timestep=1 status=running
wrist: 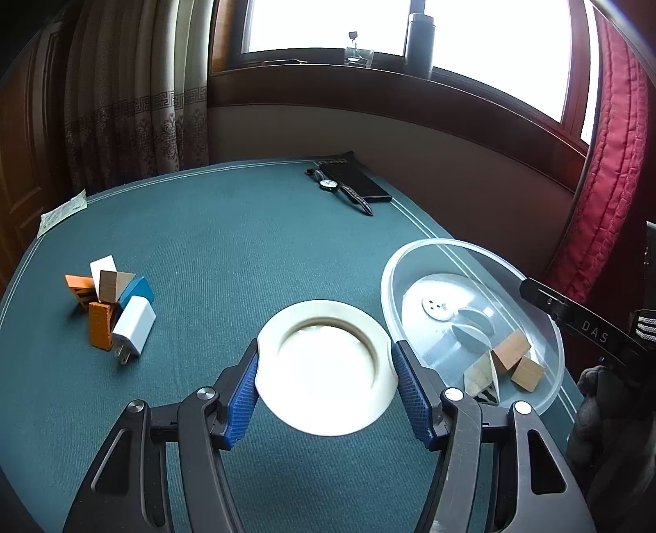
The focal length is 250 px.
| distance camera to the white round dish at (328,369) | 10.7 centimeters |
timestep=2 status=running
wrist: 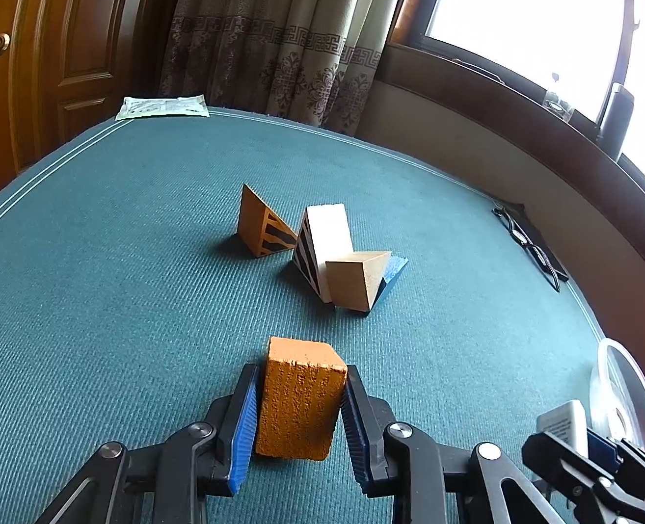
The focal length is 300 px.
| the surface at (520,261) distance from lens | 34.6 centimeters |
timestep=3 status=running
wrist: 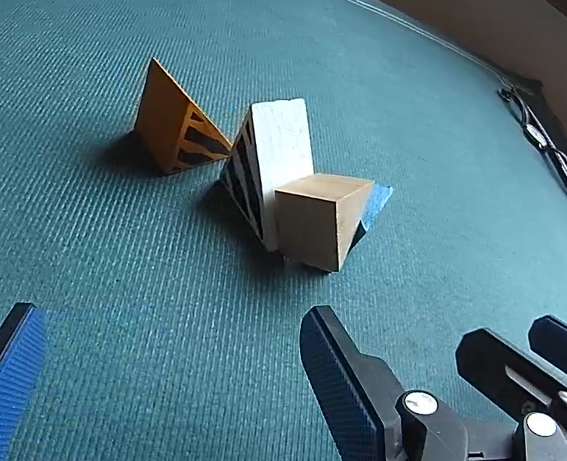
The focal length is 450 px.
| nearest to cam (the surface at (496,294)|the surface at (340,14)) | the surface at (496,294) |
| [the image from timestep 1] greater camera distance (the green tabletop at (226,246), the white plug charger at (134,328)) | the green tabletop |
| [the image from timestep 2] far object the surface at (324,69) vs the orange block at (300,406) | the surface at (324,69) |
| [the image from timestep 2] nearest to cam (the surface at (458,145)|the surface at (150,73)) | the surface at (458,145) |
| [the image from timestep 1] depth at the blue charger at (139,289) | 18.7 centimeters |
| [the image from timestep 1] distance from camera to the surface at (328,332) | 11.9 centimeters |
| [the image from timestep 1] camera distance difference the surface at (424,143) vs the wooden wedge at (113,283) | 33.3 centimeters |
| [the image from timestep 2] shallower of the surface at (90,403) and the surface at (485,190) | the surface at (90,403) |
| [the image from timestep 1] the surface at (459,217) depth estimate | 57.5 centimeters |
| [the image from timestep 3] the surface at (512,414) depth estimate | 12.6 centimeters |
